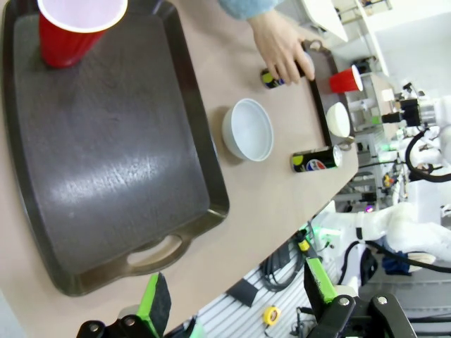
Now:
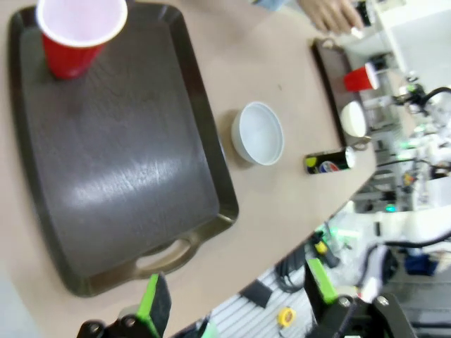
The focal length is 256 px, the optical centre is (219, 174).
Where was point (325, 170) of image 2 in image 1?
[311, 168]
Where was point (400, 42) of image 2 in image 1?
[383, 47]
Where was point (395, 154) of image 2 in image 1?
[376, 156]
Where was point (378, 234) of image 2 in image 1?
[359, 234]
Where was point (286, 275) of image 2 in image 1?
[271, 274]
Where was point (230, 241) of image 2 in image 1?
[220, 238]
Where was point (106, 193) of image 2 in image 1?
[96, 186]
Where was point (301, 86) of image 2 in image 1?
[289, 86]
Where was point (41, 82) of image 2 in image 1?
[33, 70]
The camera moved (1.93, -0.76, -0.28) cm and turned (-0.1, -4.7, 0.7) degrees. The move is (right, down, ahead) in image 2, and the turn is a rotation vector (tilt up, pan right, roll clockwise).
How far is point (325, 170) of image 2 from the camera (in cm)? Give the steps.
Same point in image 1: (311, 168)
Lens distortion: too large to triangulate
Depth ≈ 52.6 cm
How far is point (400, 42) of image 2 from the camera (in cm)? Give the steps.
Same point in image 1: (383, 47)
Lens distortion: too large to triangulate
Depth ≈ 314.2 cm
